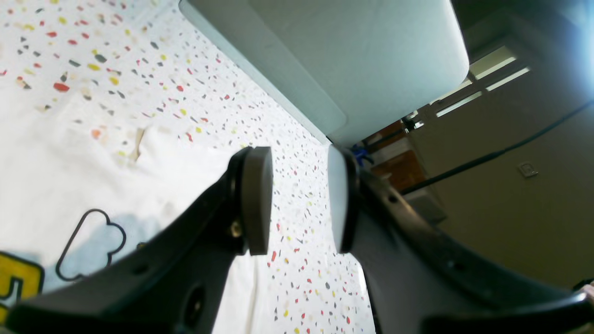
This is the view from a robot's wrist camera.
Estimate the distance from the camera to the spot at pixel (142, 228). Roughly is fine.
About 29 centimeters.
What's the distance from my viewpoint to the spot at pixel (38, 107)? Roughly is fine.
About 26 centimeters.
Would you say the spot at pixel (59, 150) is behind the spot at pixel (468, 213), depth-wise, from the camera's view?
No.
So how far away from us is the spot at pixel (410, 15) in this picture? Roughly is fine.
About 61 centimeters.
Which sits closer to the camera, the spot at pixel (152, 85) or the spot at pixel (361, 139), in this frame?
The spot at pixel (152, 85).
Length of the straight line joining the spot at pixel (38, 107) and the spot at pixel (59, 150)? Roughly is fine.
About 5 centimeters.
